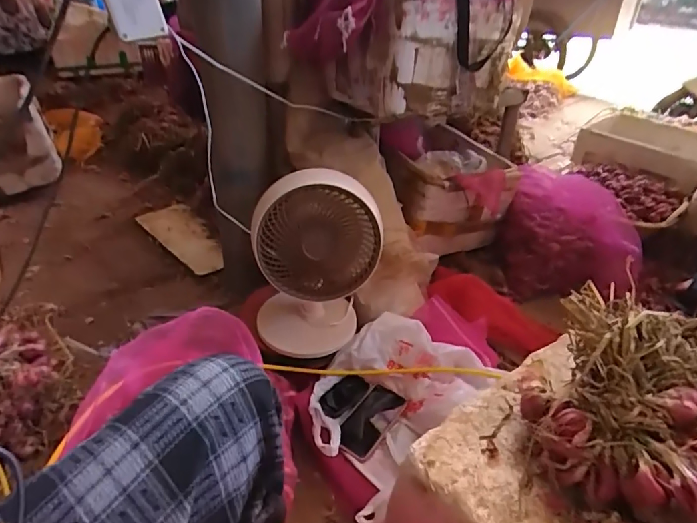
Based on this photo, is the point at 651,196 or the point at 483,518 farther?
the point at 651,196

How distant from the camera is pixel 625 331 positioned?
1.644 ft

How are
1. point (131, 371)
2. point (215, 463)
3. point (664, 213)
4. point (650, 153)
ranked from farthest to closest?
point (650, 153) > point (664, 213) > point (131, 371) > point (215, 463)

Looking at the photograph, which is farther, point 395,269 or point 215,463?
point 395,269

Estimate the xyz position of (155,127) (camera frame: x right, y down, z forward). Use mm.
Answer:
(-770, -536, 1829)

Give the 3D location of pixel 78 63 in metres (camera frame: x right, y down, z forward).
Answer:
(-1.235, -0.908, 2.098)

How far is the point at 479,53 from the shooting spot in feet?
3.44

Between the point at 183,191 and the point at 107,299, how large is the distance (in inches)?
21.90

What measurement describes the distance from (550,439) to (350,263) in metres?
0.45

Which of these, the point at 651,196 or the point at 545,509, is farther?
the point at 651,196

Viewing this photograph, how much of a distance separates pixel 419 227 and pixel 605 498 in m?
0.88

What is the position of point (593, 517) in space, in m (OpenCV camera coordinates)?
(0.252, 0.264, 0.473)

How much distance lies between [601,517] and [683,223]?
1535 millimetres

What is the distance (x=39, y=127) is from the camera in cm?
163.1

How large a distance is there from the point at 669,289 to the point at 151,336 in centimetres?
152.5

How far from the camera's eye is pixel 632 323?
501mm

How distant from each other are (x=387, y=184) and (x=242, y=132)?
355mm

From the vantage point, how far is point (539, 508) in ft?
1.64

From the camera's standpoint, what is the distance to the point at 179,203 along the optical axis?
172.6 cm

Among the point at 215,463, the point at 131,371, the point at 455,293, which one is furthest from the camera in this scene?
the point at 455,293

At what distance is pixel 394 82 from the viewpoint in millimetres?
976

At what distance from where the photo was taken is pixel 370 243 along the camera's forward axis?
0.84m

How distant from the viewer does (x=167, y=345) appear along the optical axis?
68.2cm
